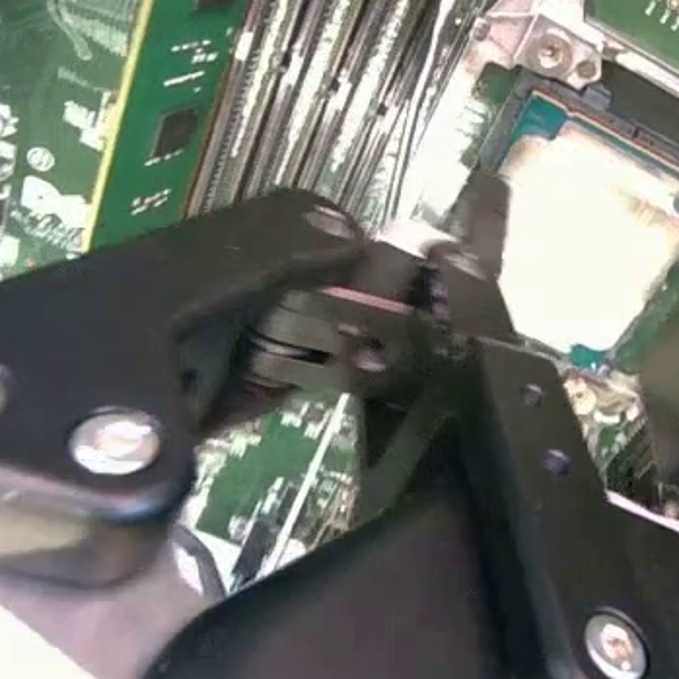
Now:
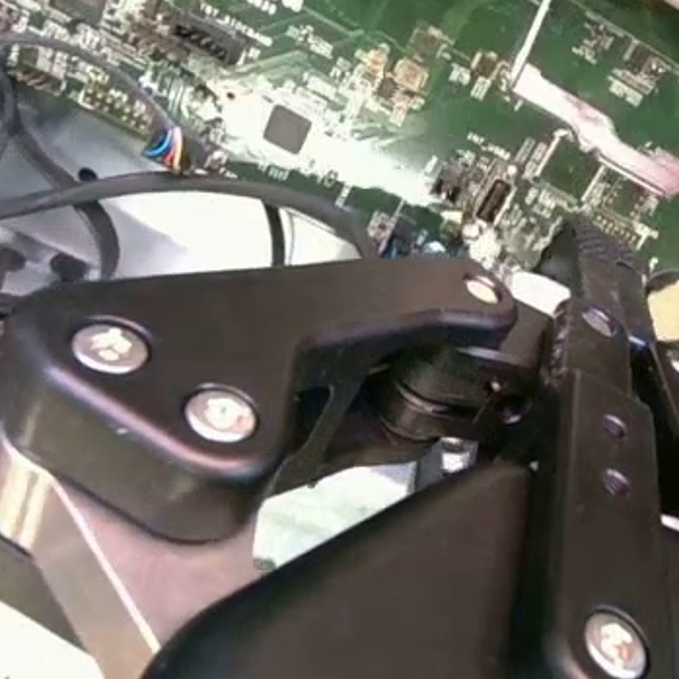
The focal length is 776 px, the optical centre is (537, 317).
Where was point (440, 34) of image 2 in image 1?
hidden
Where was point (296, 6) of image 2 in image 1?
hidden
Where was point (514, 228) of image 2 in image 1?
hidden
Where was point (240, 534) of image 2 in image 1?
on the gripper
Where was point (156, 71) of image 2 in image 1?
hidden
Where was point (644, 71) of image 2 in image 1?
hidden
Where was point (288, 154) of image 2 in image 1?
hidden
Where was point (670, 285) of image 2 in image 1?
hidden
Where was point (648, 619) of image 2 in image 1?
on the gripper
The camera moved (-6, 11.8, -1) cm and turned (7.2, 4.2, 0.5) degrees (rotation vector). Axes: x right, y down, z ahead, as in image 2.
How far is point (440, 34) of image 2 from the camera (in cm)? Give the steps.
In image 1: hidden, so can't triangulate
Estimated depth ≈ 20.1 cm
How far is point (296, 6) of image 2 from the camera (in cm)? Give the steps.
In image 1: hidden, so can't triangulate
Estimated depth ≈ 19.7 cm
